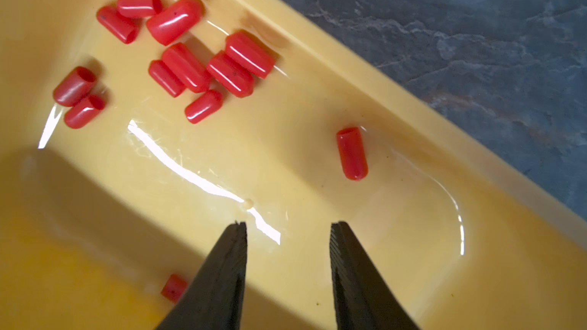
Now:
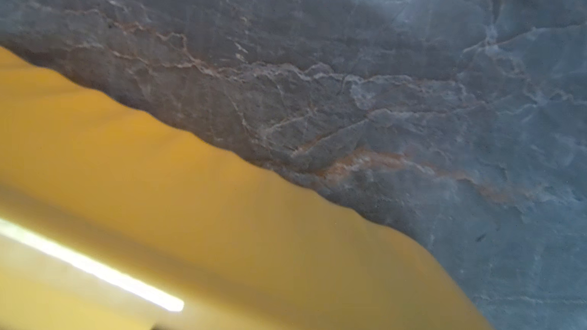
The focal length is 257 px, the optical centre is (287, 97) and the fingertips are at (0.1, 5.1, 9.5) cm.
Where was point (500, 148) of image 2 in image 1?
[549, 99]
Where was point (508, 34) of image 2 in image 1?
[561, 9]
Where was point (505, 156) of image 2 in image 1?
[551, 105]
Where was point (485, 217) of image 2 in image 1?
[532, 154]
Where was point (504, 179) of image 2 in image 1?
[550, 124]
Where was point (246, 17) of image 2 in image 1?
out of view
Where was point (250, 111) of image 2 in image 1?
[359, 54]
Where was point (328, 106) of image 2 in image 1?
[418, 55]
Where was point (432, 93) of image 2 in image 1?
[499, 50]
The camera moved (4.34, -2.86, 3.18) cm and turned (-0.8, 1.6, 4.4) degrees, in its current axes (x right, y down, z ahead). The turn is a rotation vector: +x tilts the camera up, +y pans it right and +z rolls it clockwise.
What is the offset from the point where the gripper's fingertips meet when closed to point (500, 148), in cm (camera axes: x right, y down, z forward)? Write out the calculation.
Match in image 1: (549, 99)
Lens distortion: small
Without the rotation = (549, 99) rotated by (0.8, -1.6, -4.4) degrees = (534, 76)
Disparity in y = 76 - 148 = -72 px
Pixels from centre = 76 - 97 = -21 px
Depth = (focal length × move down - pixels from centre × move ahead) / disparity = (257 × (-2.86) - (-21) × 3.18) / (-72) = (-735.02 - (-66.78)) / (-72) = -668.24 / (-72) = 9.3 cm
Right of the camera = (x - centre x) × depth / focal length = (500 - 287) × 9.3 / 257 = 7.7 cm
Down from the camera = (y - centre y) × depth / focal length = (148 - 97) × 9.3 / 257 = 1.8 cm
Offset = (right, down, depth) - fingertips = (7.7, 1.8, 9.3) - (0.1, 5.1, 9.5) = (7.6, -3.3, -0.2) cm
Is that point where the fingertips would close? no
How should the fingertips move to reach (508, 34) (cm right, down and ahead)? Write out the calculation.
Match in image 1: (561, 9)
Lens distortion: small, but non-square pixels can throw off triangulation
Depth ≈ 9.0 cm
Right of the camera = (x - centre x) × depth / focal length = (508 - 287) × 9.0 / 257 = 7.7 cm
Down from the camera = (y - centre y) × depth / focal length = (34 - 97) × 9.0 / 257 = -2.2 cm
Offset = (right, down, depth) - fingertips = (7.7, -2.2, 9.0) - (0.1, 5.1, 9.5) = (7.6, -7.3, -0.5) cm
Is that point where the fingertips would close? no
